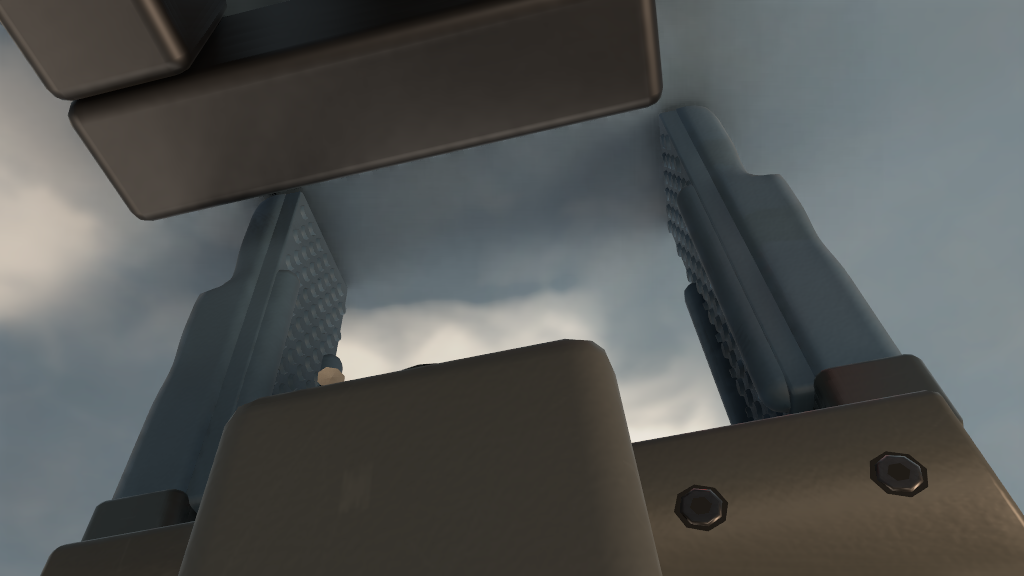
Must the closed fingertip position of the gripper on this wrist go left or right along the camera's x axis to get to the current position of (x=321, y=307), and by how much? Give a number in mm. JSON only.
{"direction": "left", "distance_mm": 34}

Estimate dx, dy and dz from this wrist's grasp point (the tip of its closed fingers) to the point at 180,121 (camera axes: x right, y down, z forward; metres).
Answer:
(-0.046, -0.008, -0.047)

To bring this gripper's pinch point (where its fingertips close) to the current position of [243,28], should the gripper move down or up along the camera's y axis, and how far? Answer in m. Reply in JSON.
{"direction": "up", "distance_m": 0.025}

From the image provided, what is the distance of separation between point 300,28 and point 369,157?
2.2 centimetres

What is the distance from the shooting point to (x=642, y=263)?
0.559ft

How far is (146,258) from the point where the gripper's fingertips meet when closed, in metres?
0.077

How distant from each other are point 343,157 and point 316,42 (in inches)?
0.71

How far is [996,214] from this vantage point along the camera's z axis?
16.8 centimetres

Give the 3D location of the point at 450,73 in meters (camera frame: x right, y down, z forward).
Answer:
(-0.009, -0.032, 0.108)

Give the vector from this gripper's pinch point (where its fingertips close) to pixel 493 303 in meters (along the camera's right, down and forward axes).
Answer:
(0.000, 0.021, 0.018)

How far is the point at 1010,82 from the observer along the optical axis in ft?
0.479

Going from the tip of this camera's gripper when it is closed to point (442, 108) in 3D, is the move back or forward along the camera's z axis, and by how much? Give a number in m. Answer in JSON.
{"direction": "back", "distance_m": 0.046}

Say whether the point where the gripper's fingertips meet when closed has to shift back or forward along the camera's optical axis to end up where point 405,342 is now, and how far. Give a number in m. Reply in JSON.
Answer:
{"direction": "forward", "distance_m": 0.025}

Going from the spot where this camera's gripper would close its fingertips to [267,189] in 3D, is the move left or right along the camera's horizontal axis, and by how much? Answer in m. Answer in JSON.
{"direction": "left", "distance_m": 0.035}

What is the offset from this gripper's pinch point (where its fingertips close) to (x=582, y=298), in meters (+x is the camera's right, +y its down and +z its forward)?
(0.021, 0.020, 0.019)

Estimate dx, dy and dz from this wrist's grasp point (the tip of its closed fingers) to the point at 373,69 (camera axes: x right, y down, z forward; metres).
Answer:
(-0.016, -0.015, -0.050)

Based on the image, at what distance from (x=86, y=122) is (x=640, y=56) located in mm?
83

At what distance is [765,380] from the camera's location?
0.091 metres

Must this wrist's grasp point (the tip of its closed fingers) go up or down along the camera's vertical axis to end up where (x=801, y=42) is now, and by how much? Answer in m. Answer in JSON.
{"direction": "up", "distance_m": 0.029}

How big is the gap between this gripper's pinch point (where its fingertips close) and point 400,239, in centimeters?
2.2
